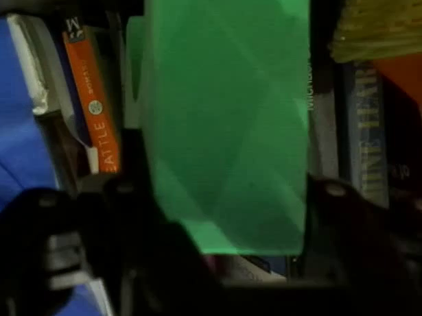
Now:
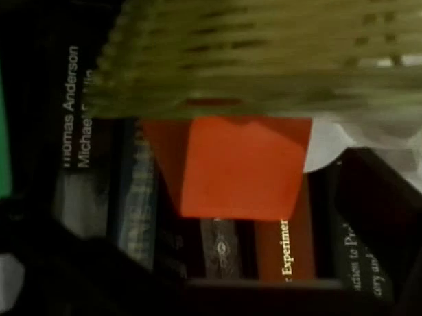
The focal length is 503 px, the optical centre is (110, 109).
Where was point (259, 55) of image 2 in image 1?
out of view
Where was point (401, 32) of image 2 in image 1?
out of view
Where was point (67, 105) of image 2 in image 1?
hidden
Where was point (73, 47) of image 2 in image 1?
hidden
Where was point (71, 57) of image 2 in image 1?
hidden
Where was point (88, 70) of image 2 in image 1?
hidden
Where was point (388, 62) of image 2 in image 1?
out of view
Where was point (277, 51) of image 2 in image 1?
out of view
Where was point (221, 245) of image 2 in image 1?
out of view
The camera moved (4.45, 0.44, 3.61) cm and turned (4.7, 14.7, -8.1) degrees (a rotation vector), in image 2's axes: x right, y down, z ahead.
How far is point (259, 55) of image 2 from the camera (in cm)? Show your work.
In image 1: out of view, so can't triangulate
Depth ≈ 10.9 cm
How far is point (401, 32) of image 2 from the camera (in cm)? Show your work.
In image 1: out of view, so can't triangulate
Depth ≈ 9.7 cm
